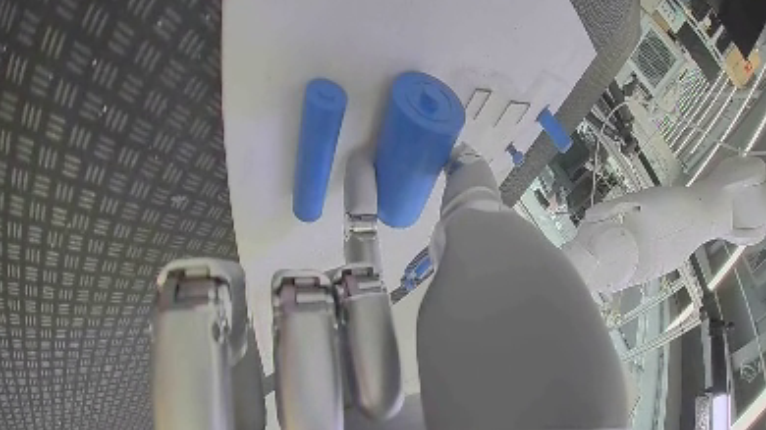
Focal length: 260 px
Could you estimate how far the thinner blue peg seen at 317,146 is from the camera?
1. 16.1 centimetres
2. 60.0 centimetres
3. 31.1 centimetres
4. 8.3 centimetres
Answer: 4.
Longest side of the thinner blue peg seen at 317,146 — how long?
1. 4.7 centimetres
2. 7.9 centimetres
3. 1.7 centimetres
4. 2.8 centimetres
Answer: 1.
